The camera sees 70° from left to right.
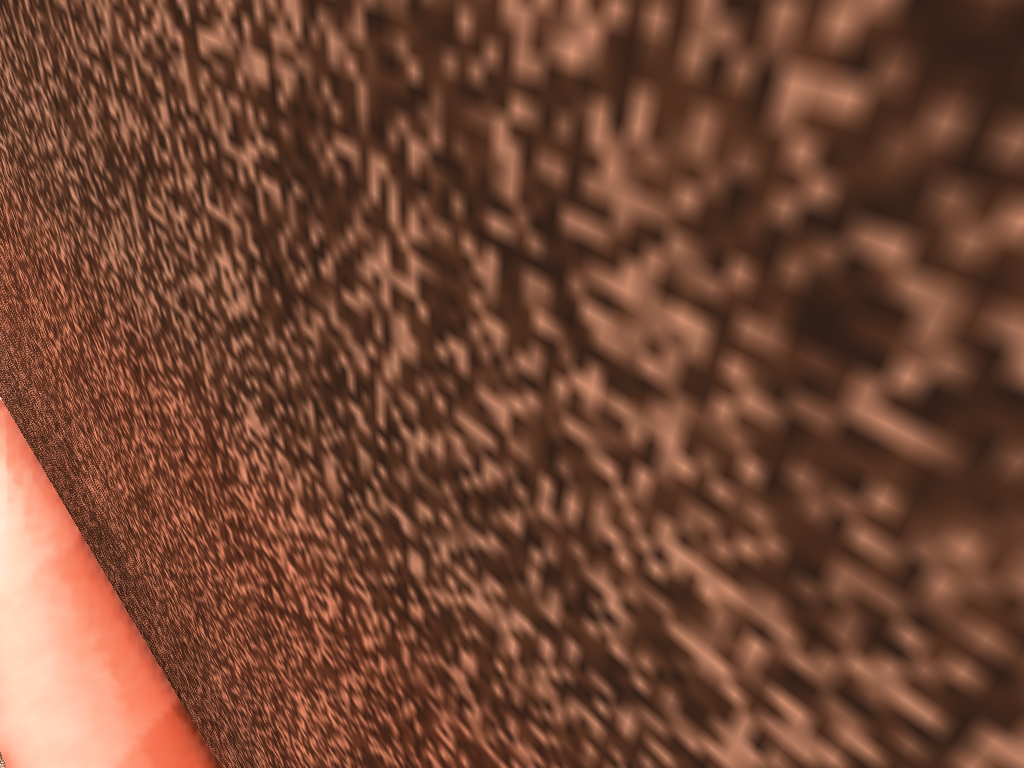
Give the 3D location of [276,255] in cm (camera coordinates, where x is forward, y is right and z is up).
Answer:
(27.9, -8.9, 4.9)

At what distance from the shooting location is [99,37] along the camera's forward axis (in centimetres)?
34.0

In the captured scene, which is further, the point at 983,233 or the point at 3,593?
the point at 3,593

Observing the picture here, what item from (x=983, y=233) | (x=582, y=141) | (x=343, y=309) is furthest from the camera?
(x=343, y=309)

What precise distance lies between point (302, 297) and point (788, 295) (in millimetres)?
194

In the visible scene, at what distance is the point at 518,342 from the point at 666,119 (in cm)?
7.1

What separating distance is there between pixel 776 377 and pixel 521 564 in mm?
115

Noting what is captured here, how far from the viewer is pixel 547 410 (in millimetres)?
189

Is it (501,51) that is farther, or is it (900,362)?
(501,51)

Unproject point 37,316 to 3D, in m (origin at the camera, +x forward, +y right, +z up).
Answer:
(0.773, -0.498, 0.071)

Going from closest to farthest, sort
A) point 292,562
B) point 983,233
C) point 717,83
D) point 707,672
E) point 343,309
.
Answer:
point 983,233 < point 717,83 < point 707,672 < point 343,309 < point 292,562

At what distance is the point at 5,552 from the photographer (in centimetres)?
120.5

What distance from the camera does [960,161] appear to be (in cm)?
10.2

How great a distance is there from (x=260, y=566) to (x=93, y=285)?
9.62 inches

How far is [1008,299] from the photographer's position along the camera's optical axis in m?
0.103

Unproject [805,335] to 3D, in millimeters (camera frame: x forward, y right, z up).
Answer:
(128, 51, 8)

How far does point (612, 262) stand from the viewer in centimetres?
15.6

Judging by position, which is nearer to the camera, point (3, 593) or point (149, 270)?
point (149, 270)

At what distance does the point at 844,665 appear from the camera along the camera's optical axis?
0.483ft

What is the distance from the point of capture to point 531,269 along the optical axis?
17.5cm

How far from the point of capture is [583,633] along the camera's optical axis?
213 millimetres

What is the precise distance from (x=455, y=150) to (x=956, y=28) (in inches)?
4.38

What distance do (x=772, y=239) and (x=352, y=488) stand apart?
21.9 cm
